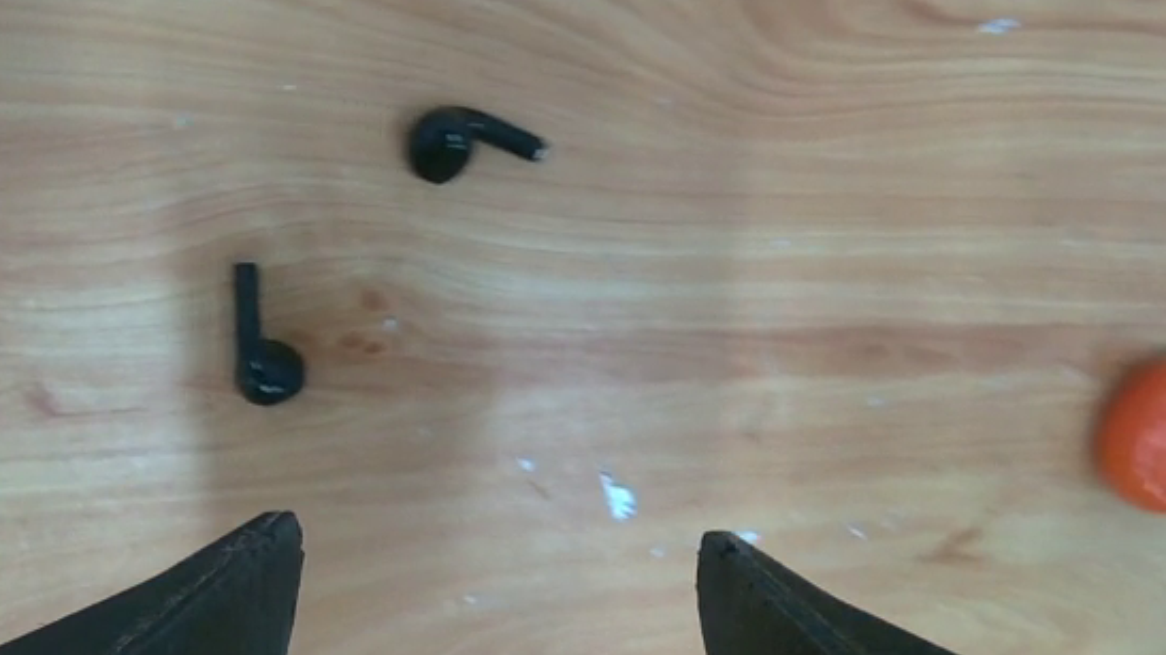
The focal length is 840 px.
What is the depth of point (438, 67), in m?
0.189
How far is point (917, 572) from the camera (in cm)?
25.9
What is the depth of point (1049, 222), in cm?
23.7
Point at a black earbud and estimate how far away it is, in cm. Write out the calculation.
Position in the image: (444, 135)
Opposite edges: (408, 152), (514, 128)
Apparent span = sqrt((514 - 408)**2 + (152 - 128)**2) = 109 px
Real span ~ 2.6 cm
Distance from the camera = focal length * real span / apparent span = 840 * 2.6 / 109 = 20.0 cm
